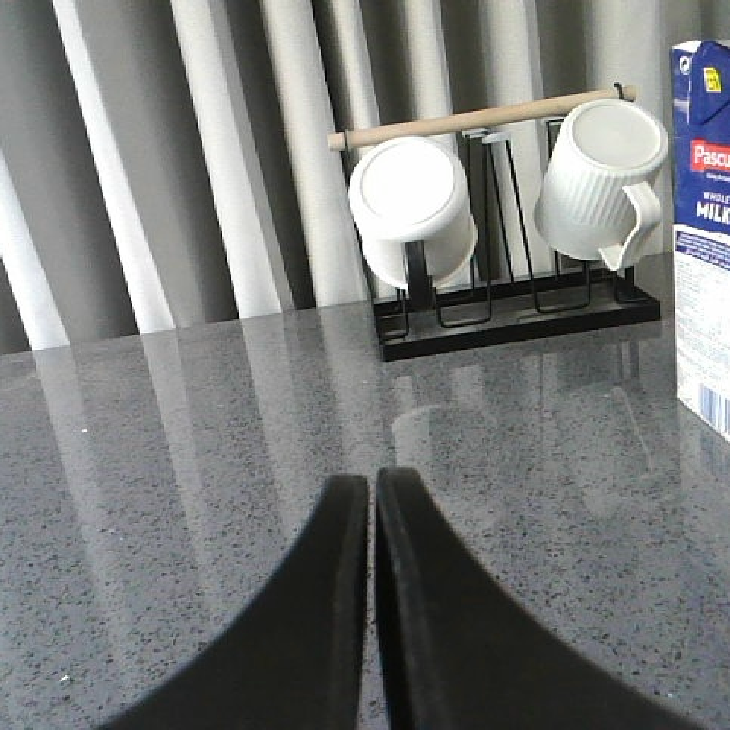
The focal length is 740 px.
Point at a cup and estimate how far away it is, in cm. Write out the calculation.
Pixel: (598, 209)
Opposite edges: (583, 259), (631, 104)
Span in the image = sqrt((631 - 583)^2 + (259 - 104)^2) = 162 px
Real span ≈ 11.7 cm
Depth = focal length * real span / span in the image = 740 * 11.7 / 162 = 53.4 cm
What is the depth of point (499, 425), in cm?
45.1
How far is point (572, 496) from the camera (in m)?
0.36
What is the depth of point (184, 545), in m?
0.38
